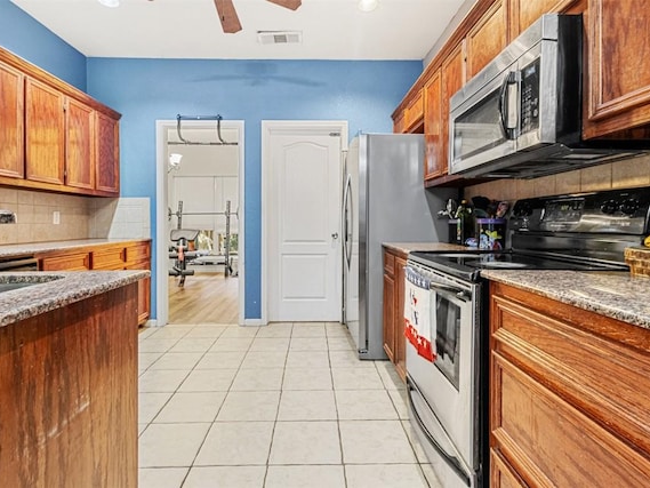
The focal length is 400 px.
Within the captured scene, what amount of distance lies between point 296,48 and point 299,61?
0.25m

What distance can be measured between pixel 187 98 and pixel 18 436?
12.9ft

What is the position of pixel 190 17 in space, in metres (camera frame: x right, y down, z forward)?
(-1.13, -1.90, 3.35)

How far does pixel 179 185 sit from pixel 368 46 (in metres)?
6.30

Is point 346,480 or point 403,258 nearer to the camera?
point 346,480

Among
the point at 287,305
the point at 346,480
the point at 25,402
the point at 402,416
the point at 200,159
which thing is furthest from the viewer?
the point at 200,159

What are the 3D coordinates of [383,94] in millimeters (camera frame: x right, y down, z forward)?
(605, -1564, 4251)

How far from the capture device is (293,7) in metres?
2.37

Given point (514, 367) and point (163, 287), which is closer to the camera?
point (514, 367)

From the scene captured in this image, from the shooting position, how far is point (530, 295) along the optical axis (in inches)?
44.4

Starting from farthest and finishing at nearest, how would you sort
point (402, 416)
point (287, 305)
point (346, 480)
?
point (287, 305), point (402, 416), point (346, 480)

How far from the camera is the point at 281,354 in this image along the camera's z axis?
3263 mm

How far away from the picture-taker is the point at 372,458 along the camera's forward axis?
1.83 m

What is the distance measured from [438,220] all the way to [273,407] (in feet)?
6.07

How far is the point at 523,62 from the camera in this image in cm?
167

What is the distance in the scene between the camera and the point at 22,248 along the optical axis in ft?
8.73

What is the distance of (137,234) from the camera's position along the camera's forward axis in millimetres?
4155

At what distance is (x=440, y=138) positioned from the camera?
2812 millimetres

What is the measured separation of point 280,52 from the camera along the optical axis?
13.1 ft

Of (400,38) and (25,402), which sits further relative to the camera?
(400,38)

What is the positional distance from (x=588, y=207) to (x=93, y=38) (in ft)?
13.8

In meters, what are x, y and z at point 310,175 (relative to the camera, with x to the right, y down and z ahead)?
(-0.16, -0.73, 4.30)

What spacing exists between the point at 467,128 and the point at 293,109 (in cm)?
238
